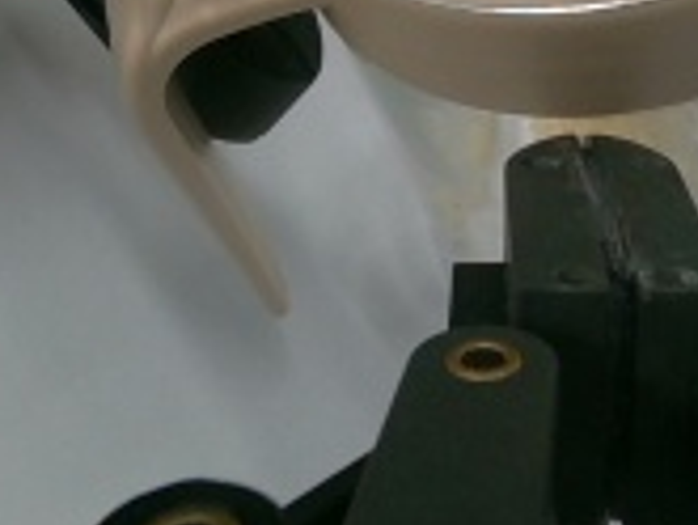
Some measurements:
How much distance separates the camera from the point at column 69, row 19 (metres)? Its depth is about 0.260 metres.
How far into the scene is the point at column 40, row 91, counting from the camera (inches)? 9.8 inches.
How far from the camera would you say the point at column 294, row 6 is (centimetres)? Looks like 10.1 centimetres.
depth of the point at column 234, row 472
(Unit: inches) Somewhere near 7.0 inches.
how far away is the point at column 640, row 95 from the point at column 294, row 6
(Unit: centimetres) Estimated: 3.9 centimetres.
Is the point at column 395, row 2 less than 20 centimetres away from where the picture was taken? Yes
